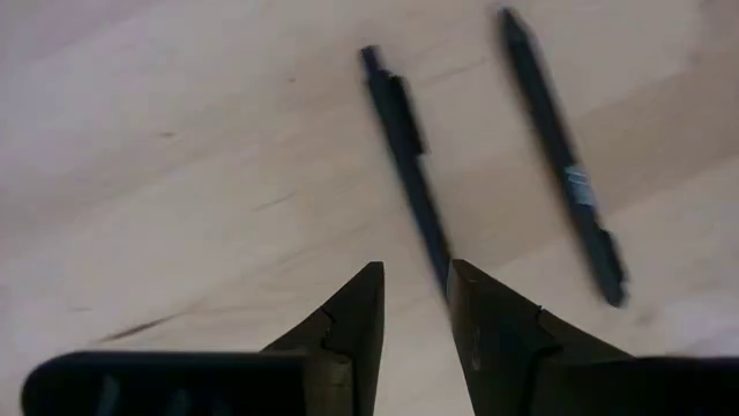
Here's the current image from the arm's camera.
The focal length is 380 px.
### Give me the range from the camera to the spot at (453, 188). (Unit: centimeters)
16 cm, roughly.

### How far off is the spot at (649, 259) from whoever took this picture? (Unit: centimeters)
About 18 cm.

### Estimate depth: the spot at (551, 224). (Unit: centimeters)
17 cm from the camera.

### Guess how far the spot at (717, 262) is from the lens. (Unit: centimeters)
19 cm from the camera.

### Estimate the true distance between the spot at (453, 188) and the spot at (717, 262). (Unit: centimeters)
Looks like 15 cm.

